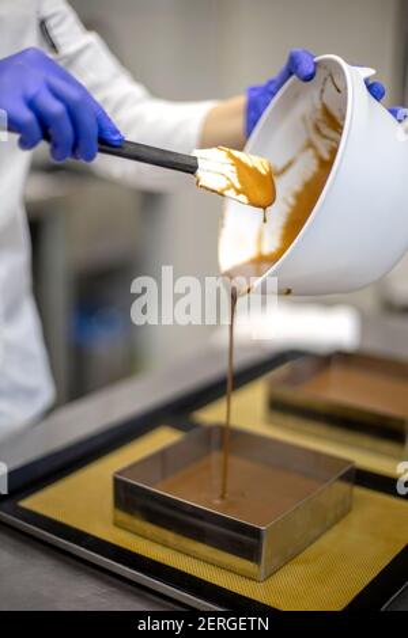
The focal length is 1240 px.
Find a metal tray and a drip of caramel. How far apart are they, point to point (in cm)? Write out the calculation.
Metal tray: at (250, 505), depth ≈ 120.9 cm
Drip of caramel: at (230, 395), depth ≈ 130.3 cm
Difference across the image ≈ 10.3 cm
Depth difference = 130.3 - 120.9 = 9.4 cm
Straight-line distance = √(difference across the image² + depth difference²) = √(10.3² + 9.4²) = 13.9 cm
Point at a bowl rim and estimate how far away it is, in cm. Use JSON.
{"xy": [335, 163], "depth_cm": 107.6}
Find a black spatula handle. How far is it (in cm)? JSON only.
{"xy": [151, 156], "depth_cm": 109.1}
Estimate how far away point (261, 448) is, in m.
1.291
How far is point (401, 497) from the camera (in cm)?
125.2
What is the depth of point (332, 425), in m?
1.413
